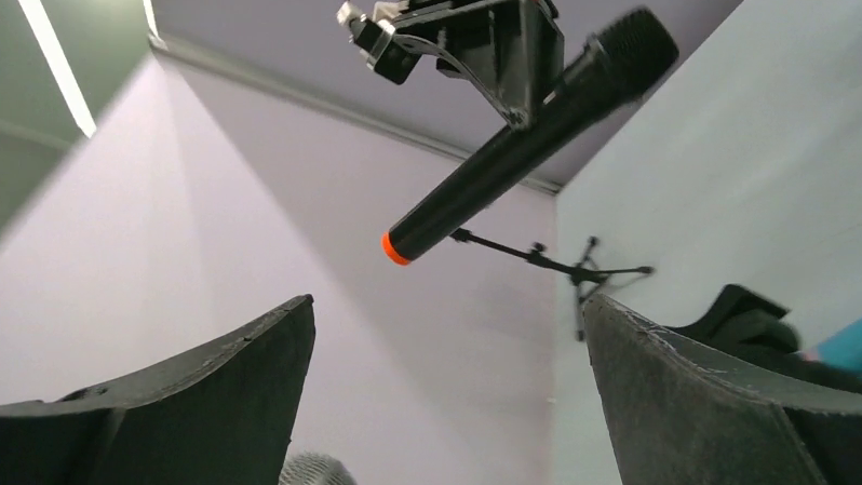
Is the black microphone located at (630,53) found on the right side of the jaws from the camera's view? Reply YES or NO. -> YES
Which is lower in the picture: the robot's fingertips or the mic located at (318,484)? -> the mic located at (318,484)
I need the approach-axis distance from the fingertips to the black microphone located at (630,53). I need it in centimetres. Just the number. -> 16.7
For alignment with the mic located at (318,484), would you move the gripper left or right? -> left
